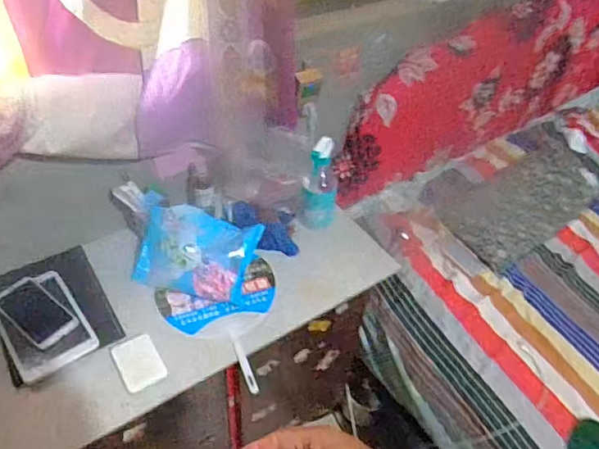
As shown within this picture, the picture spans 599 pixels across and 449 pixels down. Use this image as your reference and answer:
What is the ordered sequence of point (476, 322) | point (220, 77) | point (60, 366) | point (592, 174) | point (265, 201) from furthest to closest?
point (592, 174)
point (476, 322)
point (265, 201)
point (220, 77)
point (60, 366)

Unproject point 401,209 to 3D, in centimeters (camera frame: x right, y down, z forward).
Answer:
(29.1, -4.3, 142.0)

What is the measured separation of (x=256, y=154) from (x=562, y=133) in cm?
126.6

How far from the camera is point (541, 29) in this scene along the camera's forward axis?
144.0 centimetres

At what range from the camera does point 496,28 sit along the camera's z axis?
4.603 ft

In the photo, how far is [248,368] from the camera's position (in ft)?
2.775

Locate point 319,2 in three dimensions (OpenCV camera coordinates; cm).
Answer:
(4.6, -52.1, 117.1)

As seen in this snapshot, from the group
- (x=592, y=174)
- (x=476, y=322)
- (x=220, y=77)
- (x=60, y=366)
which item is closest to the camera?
(x=60, y=366)

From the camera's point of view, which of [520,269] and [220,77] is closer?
[220,77]

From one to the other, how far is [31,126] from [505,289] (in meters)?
1.113

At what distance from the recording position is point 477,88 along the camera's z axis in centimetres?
140.3

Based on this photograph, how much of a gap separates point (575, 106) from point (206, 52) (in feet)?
4.817

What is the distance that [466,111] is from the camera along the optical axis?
4.748ft

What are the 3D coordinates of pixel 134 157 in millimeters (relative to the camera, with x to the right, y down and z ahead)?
(-309, -125, 935)

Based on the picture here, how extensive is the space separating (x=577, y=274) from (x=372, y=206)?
0.597 meters

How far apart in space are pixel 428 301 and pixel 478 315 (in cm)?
12.9

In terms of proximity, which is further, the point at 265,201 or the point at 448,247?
the point at 448,247

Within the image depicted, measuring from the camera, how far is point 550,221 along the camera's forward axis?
143.0cm

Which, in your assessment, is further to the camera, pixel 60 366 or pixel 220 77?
pixel 220 77

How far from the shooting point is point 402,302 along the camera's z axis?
120.5 cm

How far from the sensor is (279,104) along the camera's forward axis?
1036 millimetres

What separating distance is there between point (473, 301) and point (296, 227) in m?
0.494

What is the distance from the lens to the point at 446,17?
1260 mm
